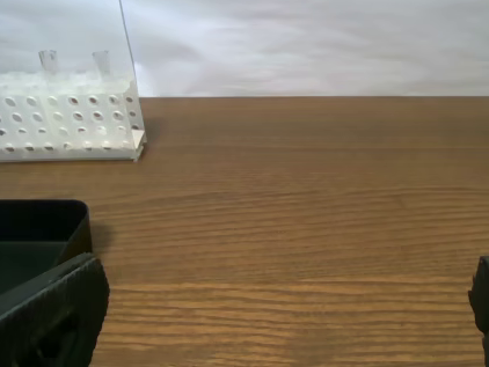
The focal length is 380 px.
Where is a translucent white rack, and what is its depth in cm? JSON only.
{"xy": [49, 116], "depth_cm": 42.3}
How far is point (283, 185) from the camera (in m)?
0.424
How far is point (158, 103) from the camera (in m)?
0.600
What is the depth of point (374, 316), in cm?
28.5
